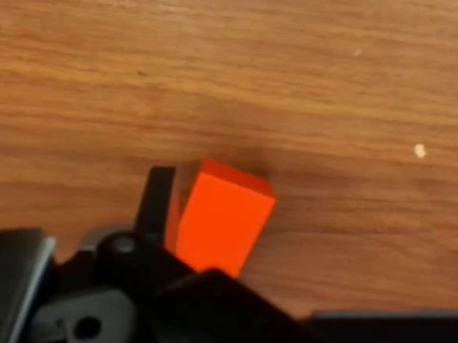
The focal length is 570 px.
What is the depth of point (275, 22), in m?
0.227
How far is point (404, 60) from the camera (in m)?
0.230
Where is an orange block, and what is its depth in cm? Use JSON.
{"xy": [232, 200], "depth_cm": 21.4}
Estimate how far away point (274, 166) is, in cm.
23.9
